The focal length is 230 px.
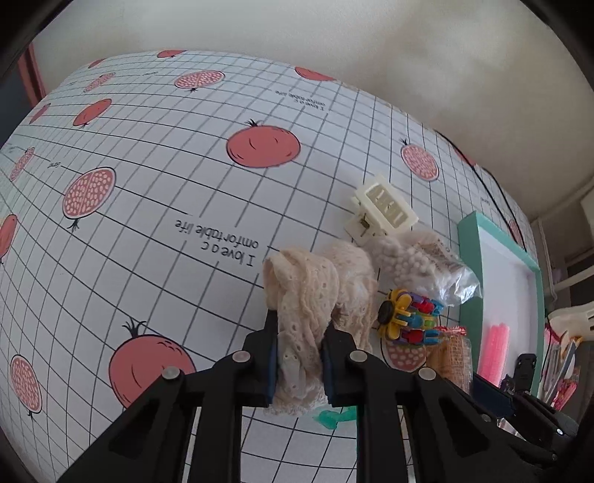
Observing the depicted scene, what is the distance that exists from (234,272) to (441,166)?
0.300 metres

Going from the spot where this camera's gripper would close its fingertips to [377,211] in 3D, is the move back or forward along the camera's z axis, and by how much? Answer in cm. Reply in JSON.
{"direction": "forward", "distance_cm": 3.3}

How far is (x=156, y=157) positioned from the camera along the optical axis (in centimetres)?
17.0

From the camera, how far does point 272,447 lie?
0.369ft

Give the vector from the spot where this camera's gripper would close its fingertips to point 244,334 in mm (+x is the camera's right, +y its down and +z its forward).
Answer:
(-33, 16, 7)

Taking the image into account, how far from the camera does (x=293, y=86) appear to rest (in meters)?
0.249

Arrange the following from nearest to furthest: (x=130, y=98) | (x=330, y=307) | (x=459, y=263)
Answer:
(x=330, y=307) → (x=459, y=263) → (x=130, y=98)

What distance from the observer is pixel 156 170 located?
165mm

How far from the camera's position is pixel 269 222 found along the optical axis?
16.9 cm

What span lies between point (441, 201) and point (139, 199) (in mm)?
312

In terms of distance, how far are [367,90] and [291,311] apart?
0.436 metres

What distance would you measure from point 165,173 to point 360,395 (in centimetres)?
20.6

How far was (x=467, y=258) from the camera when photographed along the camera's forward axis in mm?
188

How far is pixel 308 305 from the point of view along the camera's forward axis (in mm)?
88

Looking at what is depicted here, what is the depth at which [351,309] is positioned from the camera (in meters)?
0.103

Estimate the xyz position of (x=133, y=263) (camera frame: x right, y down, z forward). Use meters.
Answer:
(-0.119, 0.006, 0.136)

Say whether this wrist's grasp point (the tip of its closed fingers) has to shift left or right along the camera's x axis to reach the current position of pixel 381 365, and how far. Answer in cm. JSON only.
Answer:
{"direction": "right", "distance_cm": 3.0}

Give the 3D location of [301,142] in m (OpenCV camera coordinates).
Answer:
(0.006, -0.113, 0.207)

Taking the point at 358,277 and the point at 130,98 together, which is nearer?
the point at 358,277

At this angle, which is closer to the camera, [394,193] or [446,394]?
[446,394]

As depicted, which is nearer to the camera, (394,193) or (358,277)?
(358,277)

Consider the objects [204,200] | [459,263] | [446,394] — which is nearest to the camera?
[446,394]

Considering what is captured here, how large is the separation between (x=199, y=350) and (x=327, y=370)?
9.4 centimetres

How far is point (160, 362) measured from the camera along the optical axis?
0.118m

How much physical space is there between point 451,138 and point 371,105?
220 mm

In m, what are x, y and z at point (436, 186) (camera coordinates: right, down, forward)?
(0.174, -0.085, 0.234)

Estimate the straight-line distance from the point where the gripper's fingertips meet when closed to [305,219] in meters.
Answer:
0.079
